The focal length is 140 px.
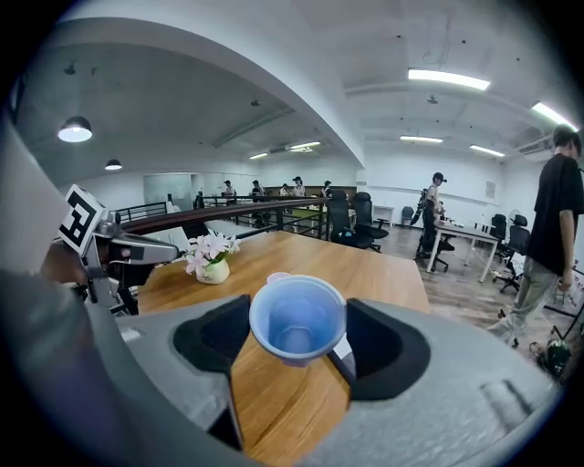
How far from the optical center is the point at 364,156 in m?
4.44

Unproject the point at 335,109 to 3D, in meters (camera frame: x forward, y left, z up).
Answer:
(1.963, -0.703, 2.139)

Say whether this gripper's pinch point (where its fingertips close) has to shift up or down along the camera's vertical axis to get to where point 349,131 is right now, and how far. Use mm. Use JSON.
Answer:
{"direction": "up", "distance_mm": 2300}

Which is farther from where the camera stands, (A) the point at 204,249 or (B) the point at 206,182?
(B) the point at 206,182

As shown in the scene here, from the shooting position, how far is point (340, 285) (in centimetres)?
48.4

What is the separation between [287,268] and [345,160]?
18.996ft

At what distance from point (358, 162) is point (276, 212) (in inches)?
156.64

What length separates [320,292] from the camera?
10.0cm

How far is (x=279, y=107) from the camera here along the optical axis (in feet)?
9.13

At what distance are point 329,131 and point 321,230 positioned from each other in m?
1.76

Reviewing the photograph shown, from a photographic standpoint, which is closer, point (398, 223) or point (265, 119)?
point (265, 119)

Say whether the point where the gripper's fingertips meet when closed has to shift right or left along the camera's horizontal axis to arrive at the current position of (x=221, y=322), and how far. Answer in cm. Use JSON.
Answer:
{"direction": "left", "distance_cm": 3.1}

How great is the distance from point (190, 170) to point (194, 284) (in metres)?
5.87

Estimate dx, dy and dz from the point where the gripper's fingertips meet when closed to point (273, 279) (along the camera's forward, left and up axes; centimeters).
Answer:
(29.3, 6.1, -9.9)

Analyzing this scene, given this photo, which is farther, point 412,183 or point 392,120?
point 412,183

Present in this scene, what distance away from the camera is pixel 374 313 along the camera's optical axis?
60 mm

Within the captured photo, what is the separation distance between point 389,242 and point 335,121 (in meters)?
3.03

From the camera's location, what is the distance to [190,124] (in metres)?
3.04

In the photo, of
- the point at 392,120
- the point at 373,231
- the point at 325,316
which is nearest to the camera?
the point at 325,316

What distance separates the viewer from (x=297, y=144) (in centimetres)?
474.9

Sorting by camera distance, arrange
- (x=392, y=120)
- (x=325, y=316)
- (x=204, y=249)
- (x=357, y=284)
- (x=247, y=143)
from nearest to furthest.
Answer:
(x=325, y=316) → (x=204, y=249) → (x=357, y=284) → (x=392, y=120) → (x=247, y=143)

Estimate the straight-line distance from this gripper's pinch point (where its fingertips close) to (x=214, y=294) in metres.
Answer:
0.43

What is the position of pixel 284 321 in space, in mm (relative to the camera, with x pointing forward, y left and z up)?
(101, 10, -76)

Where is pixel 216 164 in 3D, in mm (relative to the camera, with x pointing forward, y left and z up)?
(5082, 3367, 2752)

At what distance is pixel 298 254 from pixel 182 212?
0.69 metres

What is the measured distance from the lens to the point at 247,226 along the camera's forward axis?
156.62 inches

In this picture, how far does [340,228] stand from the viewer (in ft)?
6.77
